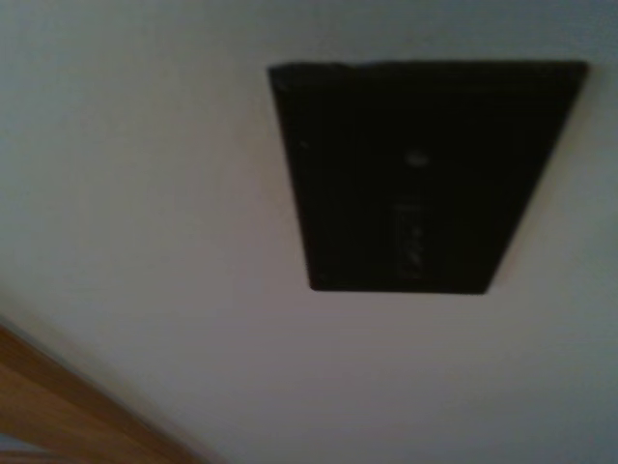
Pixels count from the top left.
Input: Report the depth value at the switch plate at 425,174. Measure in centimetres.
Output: about 16.3 centimetres
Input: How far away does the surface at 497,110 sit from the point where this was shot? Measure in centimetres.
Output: about 14.3 centimetres
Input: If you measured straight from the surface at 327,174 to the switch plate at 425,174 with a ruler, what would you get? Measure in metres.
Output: about 0.028 metres
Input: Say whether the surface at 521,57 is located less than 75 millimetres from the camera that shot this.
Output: no
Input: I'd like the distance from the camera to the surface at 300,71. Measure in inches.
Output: about 5.6 inches
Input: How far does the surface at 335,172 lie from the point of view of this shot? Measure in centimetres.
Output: about 16.6 centimetres
